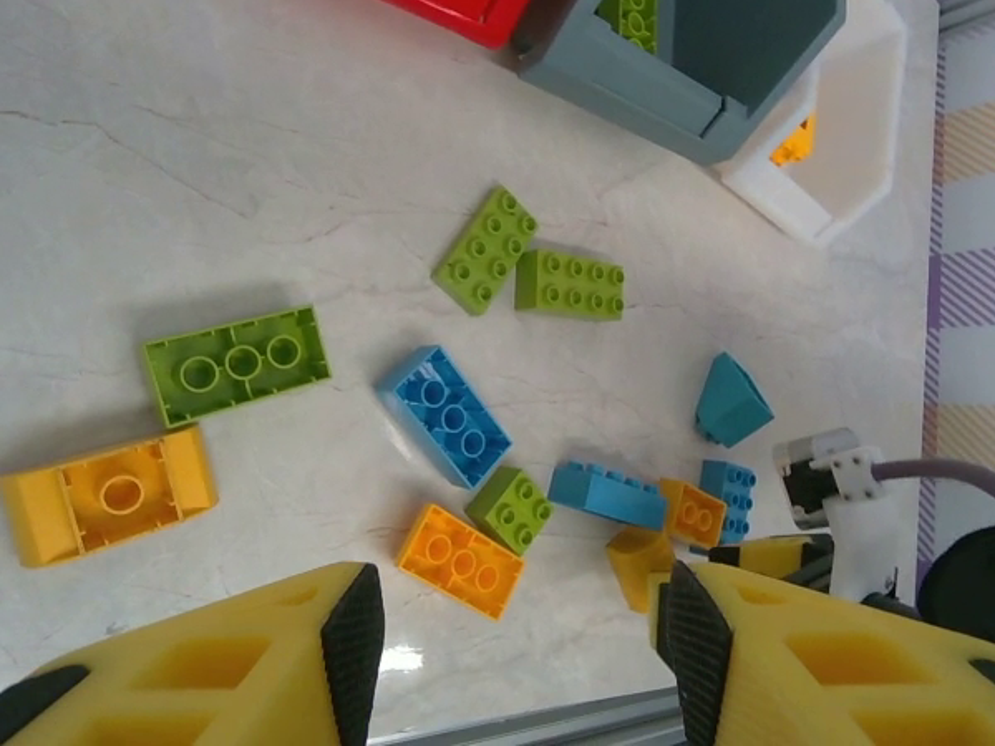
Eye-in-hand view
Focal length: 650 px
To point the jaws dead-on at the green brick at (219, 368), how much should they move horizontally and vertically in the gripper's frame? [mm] 113mm to the left / 41mm down
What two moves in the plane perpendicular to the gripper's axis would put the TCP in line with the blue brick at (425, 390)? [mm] 45mm to the left / 77mm down
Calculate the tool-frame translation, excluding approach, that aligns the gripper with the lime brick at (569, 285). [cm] 2.6cm to the right / 5.1cm down
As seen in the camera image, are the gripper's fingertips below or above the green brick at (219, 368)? Below
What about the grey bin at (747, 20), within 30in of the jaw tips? Yes
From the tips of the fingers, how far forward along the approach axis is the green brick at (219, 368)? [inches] 5.8in
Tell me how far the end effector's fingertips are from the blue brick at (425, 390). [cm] 21.5cm
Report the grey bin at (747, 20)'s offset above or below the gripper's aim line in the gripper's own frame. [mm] 80mm up
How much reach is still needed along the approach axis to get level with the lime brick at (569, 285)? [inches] 10.4in
